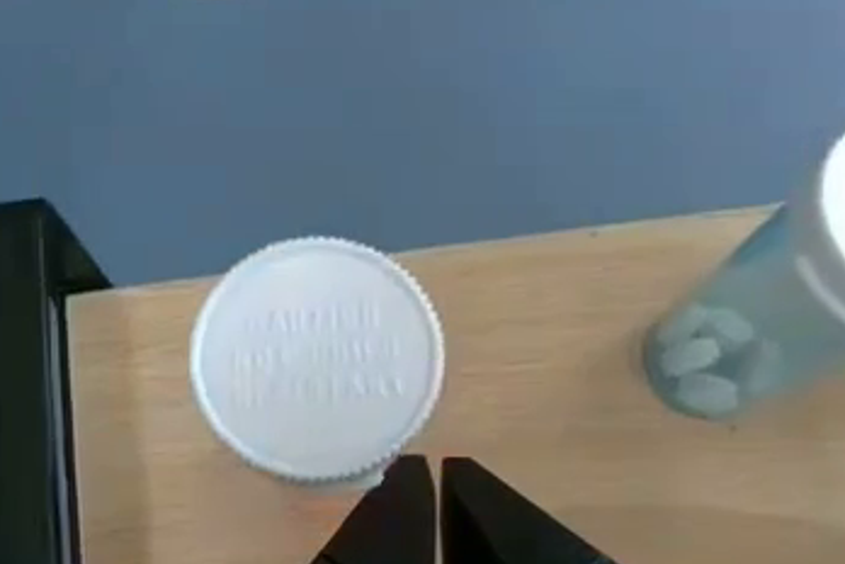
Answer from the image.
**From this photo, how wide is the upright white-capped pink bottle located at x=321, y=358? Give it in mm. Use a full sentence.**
The physical width of the upright white-capped pink bottle located at x=321, y=358 comes out to 27 mm.

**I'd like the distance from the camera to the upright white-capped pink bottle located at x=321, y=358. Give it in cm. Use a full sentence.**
In this image, the depth of the upright white-capped pink bottle located at x=321, y=358 is roughly 8.5 cm.

